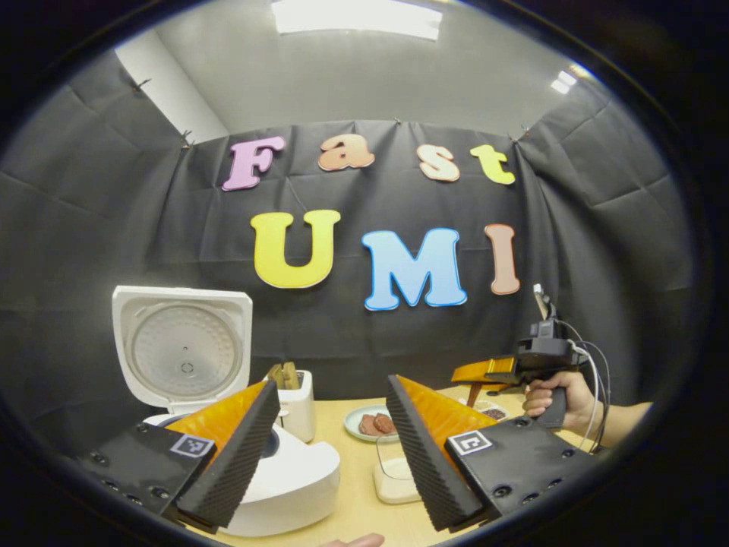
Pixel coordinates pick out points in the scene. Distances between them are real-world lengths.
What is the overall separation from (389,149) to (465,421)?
1.17 metres

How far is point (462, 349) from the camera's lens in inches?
33.13

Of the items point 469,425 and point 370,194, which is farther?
point 370,194

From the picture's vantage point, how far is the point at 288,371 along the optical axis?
53.8 centimetres

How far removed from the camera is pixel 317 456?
0.21 metres

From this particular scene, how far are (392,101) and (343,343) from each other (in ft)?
7.99

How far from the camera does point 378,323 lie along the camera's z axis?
2.757 ft

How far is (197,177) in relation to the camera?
882 mm

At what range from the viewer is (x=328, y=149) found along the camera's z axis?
983 mm

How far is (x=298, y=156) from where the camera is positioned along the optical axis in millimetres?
970

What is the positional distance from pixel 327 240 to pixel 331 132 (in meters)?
0.68

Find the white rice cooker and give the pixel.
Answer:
[289,479]

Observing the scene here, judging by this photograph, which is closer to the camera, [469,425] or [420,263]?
[469,425]

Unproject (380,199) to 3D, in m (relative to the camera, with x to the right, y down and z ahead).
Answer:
(0.072, -0.335, 0.931)

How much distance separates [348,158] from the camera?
976mm

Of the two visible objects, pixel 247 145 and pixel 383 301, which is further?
pixel 247 145

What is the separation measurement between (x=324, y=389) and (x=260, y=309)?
16.11 inches

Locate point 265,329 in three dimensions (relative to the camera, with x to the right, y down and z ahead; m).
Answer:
(-0.349, 0.228, 0.792)
